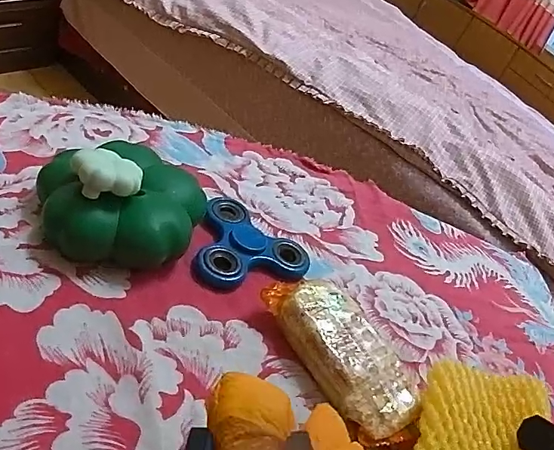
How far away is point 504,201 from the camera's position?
0.787m

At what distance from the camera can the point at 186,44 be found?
1074 millimetres

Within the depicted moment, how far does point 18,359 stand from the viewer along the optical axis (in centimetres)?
16.6

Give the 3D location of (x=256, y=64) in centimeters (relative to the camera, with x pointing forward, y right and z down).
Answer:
(96.8, -4.1, -35.1)

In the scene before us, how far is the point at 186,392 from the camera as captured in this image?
0.618ft

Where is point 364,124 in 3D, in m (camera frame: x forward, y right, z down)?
(0.867, 0.166, -0.197)

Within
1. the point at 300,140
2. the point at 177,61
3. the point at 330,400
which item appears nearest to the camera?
the point at 330,400

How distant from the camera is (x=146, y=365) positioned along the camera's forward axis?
0.189 m

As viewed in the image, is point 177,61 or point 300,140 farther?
point 177,61

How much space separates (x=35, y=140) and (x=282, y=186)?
18.2 cm

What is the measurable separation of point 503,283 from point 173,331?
1.036 ft

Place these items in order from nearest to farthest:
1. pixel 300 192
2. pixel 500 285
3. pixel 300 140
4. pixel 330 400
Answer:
pixel 330 400, pixel 300 192, pixel 500 285, pixel 300 140

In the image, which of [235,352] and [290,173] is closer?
[235,352]

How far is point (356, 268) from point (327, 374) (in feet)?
0.361

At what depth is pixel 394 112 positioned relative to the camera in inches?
35.01

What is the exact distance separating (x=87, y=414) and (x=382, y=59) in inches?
50.50

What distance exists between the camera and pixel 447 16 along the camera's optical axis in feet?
9.503

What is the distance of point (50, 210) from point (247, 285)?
11.3 cm

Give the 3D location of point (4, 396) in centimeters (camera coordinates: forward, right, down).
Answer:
(15.2, -10.9, 6.3)

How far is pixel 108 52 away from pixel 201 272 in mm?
1267

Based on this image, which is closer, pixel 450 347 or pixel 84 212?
pixel 84 212

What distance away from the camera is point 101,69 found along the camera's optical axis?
1.346 meters

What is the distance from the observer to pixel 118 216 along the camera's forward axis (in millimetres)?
219
